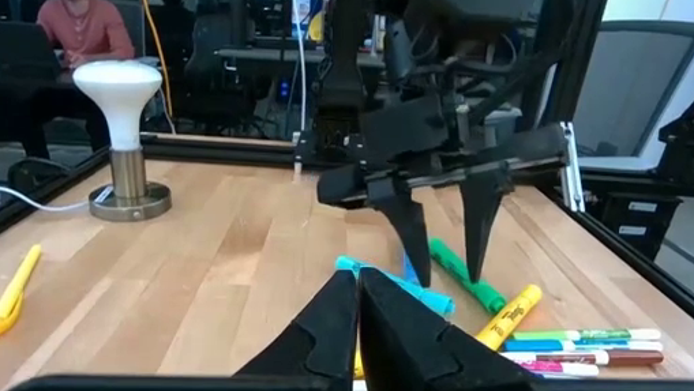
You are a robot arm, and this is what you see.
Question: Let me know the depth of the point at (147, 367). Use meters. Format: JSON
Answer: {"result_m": 0.31}

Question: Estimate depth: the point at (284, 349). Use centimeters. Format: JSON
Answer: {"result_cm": 6}

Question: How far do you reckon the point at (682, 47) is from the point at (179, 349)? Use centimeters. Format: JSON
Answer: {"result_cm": 134}

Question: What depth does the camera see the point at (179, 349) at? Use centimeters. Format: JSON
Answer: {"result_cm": 33}

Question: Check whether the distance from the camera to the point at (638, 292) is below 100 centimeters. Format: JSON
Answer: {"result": true}

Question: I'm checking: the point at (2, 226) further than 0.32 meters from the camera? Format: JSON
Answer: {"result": true}

